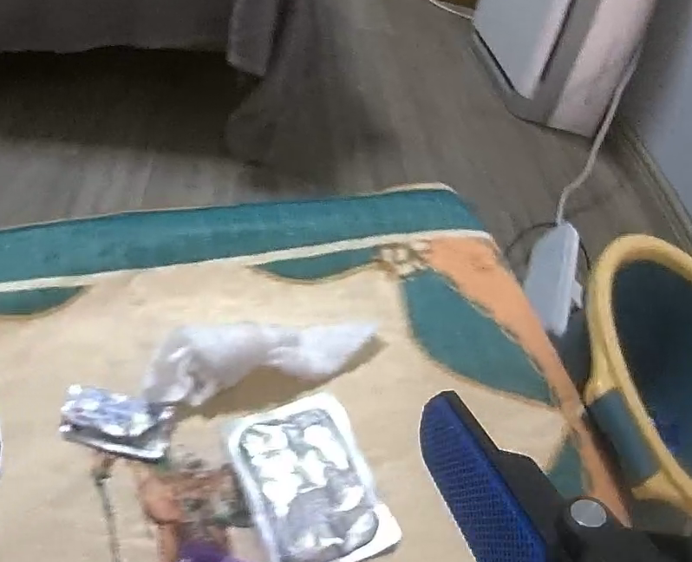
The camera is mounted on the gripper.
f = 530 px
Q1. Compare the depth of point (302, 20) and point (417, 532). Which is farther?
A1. Point (302, 20)

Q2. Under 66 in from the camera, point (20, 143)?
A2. Yes

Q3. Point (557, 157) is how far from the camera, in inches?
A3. Roughly 40.2 in

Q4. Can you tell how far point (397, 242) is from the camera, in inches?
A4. Roughly 15.1 in

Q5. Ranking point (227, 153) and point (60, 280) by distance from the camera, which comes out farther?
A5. Point (227, 153)

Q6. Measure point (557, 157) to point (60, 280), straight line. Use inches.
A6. Roughly 38.7 in

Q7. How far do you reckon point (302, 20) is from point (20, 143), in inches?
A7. Roughly 18.3 in

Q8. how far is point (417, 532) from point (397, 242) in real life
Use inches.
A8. Roughly 7.9 in

